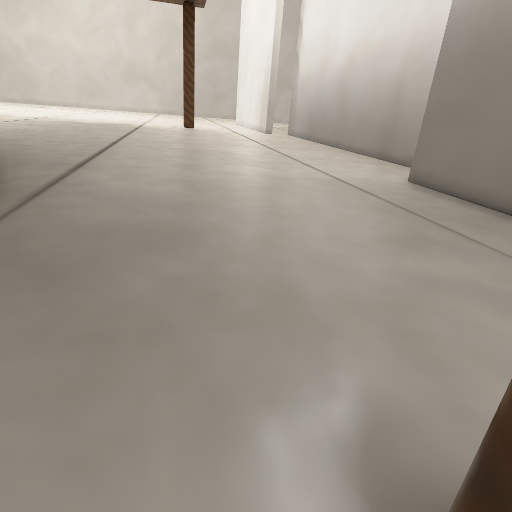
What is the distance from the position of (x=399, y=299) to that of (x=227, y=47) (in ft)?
17.569

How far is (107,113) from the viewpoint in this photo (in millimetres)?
3570

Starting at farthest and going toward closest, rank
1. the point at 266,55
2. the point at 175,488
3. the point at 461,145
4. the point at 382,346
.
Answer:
the point at 266,55, the point at 461,145, the point at 382,346, the point at 175,488

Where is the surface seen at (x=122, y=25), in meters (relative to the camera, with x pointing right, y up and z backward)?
(-1.718, 2.967, -4.396)

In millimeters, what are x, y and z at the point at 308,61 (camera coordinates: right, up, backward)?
(316, 1170, -2054)

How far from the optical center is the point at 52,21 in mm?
4231

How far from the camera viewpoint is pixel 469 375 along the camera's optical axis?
0.692 feet

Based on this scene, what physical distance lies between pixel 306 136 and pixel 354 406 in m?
2.105

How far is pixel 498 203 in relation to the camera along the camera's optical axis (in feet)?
2.108

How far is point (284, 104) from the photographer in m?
5.205

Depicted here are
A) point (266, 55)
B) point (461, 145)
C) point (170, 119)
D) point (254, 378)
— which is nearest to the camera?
point (254, 378)

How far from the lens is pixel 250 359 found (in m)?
0.209

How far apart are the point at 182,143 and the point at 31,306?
1.220m

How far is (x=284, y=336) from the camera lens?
0.766 ft

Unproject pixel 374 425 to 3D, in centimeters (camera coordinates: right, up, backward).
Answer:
(5.9, -8.5, -17.1)

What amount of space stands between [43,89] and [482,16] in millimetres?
5288

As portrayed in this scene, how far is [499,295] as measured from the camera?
0.317 m

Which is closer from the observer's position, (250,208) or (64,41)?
(250,208)

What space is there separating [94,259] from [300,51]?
2315 millimetres

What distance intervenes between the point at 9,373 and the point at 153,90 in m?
5.312

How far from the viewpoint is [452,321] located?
0.268 metres

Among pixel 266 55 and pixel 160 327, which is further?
pixel 266 55

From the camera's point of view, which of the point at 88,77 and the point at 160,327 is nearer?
the point at 160,327
